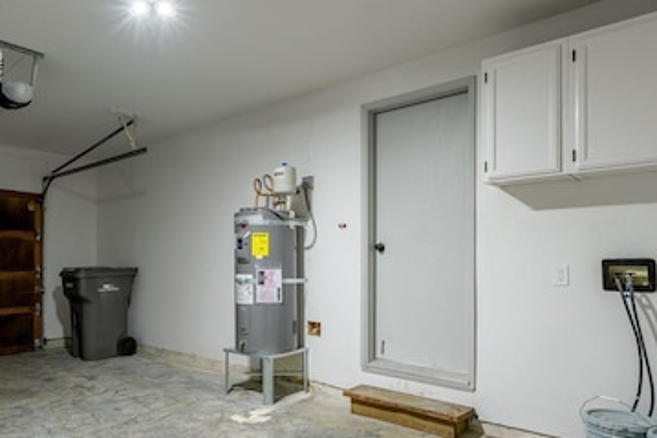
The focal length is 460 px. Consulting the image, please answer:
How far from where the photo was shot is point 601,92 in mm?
2851

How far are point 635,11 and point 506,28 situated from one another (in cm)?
67

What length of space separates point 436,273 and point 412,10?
1842mm

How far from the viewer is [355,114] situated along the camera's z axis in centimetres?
406

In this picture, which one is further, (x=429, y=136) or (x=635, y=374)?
(x=429, y=136)

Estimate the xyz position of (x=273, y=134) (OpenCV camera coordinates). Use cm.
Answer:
(-59, -80, 456)

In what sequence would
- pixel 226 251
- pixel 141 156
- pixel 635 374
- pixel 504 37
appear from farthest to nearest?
pixel 141 156 → pixel 226 251 → pixel 504 37 → pixel 635 374

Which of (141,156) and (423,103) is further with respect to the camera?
(141,156)

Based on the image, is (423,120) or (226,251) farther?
(226,251)

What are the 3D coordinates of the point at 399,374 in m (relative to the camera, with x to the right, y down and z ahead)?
(0.51, 1.23, 3.64)

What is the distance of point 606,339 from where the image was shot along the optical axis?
2957 millimetres

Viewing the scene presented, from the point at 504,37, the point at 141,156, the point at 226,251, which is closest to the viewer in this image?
the point at 504,37

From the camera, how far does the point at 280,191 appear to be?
4.13 m

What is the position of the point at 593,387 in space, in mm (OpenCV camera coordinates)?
(1514, 1013, 2957)

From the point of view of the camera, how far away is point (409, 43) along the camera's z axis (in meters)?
3.53

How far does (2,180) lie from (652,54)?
6.54 m

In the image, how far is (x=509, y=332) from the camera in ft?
10.6

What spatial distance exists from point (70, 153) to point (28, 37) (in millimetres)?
3403

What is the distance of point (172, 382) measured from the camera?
4.26 meters

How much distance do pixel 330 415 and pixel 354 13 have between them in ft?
9.29

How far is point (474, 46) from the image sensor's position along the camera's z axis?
3.55 metres

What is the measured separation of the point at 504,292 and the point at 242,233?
208cm

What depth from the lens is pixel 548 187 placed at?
3.21 m
